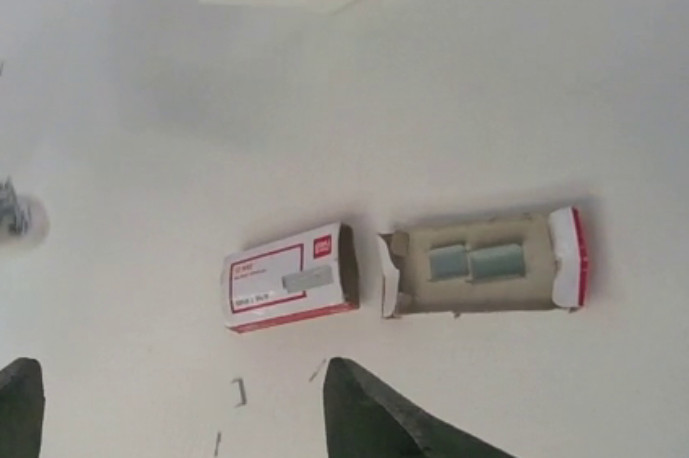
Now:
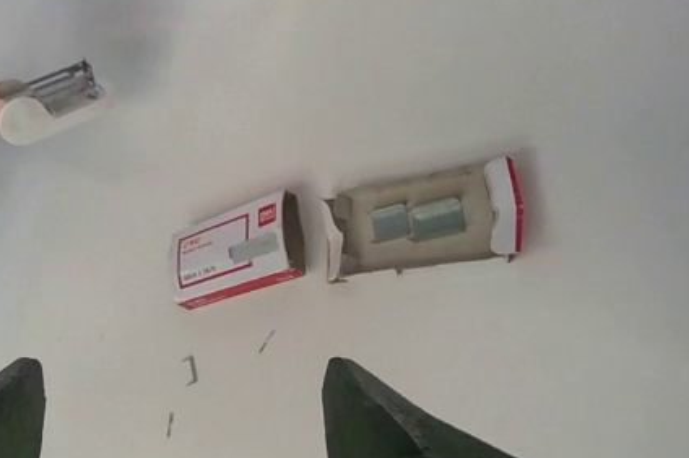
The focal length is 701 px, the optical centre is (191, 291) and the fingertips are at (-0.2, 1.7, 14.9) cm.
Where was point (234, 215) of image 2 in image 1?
[288, 244]
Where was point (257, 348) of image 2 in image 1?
[307, 376]
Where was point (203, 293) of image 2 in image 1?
[255, 319]
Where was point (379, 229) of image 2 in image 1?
[436, 269]
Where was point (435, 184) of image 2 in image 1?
[496, 227]
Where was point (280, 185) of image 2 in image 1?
[335, 216]
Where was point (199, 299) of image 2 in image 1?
[250, 325]
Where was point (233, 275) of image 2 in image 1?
[286, 304]
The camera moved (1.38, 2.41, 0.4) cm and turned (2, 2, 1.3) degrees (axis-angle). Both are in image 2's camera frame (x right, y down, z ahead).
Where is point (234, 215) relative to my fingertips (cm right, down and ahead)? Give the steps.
Match in image 1: (288, 244)
Lens distortion: small
With the camera's turn undone = (288, 244) rotated by (-2, -2, -1.3) degrees = (262, 267)
Shift in y = 267 - 215 = 52 px
Pixels from centre = 267 - 291 = -24 px
Depth = (focal length * move down - pixels from centre * move ahead) / shift = (701 * 2.41 - (-24) * 0.4) / 52 = (1689.41 - (-9.6)) / 52 = 1699.01 / 52 = 32.7 cm
Right of the camera = (x - centre x) * depth / focal length = (234 - 191) * 32.7 / 701 = 2.0 cm
Down from the camera = (y - centre y) * depth / focal length = (215 - 291) * 32.7 / 701 = -3.5 cm
Offset = (right, down, depth) - fingertips = (2.0, -3.5, 32.7) - (-0.2, 1.7, 14.9) = (2.2, -5.2, 17.8) cm
Would closing now pinch that exact spot? no
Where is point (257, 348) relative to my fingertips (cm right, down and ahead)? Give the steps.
Match in image 1: (307, 376)
Lens distortion: small
With the camera's turn undone = (307, 376) rotated by (-2, -2, -1.3) degrees = (285, 398)
Shift in y = 398 - 348 = 50 px
Pixels from centre = 398 - 291 = 107 px
Depth = (focal length * move down - pixels from centre * move ahead) / shift = (701 * 2.41 - 107 * 0.4) / 50 = (1689.41 - 42.8) / 50 = 1646.61 / 50 = 32.9 cm
Right of the camera = (x - centre x) * depth / focal length = (257 - 191) * 32.9 / 701 = 3.1 cm
Down from the camera = (y - centre y) * depth / focal length = (348 - 291) * 32.9 / 701 = 2.7 cm
Offset = (right, down, depth) - fingertips = (3.1, 2.7, 32.9) - (-0.2, 1.7, 14.9) = (3.3, 1.0, 18.0) cm
Would closing now pinch that exact spot? no
